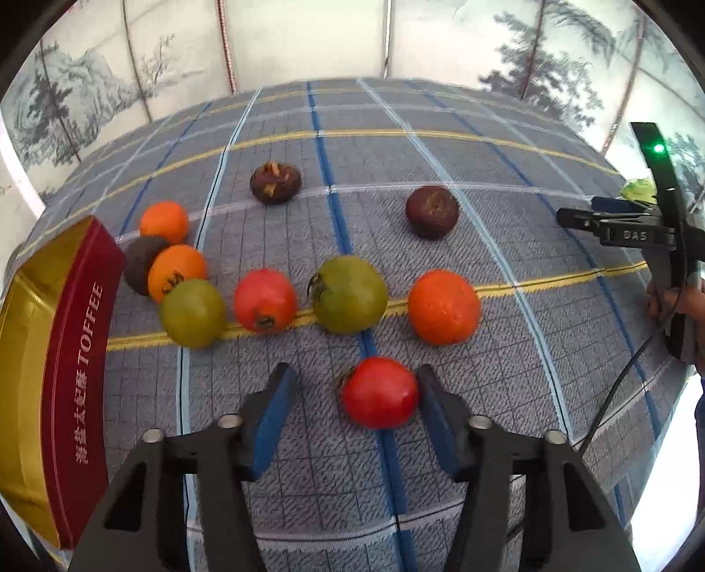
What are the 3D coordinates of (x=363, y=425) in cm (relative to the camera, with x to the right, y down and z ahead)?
(0.4, 5.2, 10.2)

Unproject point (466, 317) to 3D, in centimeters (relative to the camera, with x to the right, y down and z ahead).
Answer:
(5.0, 0.9, 11.4)

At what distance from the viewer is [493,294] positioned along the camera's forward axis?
0.496 ft

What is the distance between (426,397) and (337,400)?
0.042 m

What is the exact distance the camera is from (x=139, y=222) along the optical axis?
0.623ft

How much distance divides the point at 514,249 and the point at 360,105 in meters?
0.305

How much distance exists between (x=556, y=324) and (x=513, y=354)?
47 millimetres

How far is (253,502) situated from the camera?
8.9cm

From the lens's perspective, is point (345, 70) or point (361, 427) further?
point (345, 70)

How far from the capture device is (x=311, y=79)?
0.433 meters

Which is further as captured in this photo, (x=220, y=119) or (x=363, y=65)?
(x=363, y=65)

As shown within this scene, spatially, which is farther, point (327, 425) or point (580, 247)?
point (580, 247)

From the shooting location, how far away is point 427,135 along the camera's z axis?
267mm

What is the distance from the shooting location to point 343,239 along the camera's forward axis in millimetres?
171

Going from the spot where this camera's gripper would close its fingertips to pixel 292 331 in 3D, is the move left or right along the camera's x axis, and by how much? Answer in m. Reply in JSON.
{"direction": "left", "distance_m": 0.032}

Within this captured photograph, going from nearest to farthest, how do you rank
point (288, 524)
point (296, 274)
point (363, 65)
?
point (288, 524) → point (296, 274) → point (363, 65)

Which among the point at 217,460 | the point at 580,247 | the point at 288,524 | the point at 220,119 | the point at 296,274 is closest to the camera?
the point at 217,460

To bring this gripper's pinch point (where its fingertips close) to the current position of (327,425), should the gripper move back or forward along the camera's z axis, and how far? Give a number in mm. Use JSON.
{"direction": "back", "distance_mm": 19}

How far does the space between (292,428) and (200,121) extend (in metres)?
0.477

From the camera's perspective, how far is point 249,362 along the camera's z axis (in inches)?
5.02

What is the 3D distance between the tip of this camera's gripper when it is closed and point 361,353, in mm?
8

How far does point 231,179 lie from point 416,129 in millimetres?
219

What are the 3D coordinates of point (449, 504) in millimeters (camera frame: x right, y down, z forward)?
(44, 94, 91)

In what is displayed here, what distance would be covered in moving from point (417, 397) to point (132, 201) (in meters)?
0.328

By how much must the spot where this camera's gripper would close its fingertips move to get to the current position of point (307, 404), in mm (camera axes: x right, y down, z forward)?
(-21, 14, -13)

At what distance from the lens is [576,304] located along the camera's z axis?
0.148 m

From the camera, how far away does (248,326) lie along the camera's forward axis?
0.121 meters
